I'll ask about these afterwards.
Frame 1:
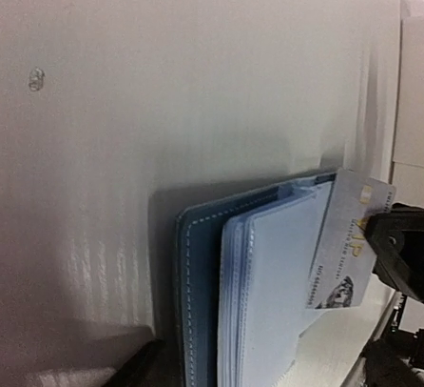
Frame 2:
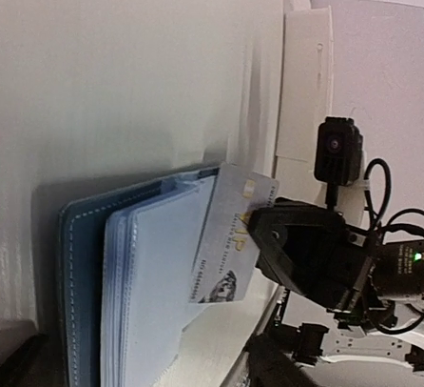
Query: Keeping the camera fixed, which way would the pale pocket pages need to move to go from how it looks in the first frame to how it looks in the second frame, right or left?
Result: Left.
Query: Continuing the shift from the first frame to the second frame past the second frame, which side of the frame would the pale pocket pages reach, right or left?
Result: Left.
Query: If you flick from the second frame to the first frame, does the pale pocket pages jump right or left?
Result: Right.
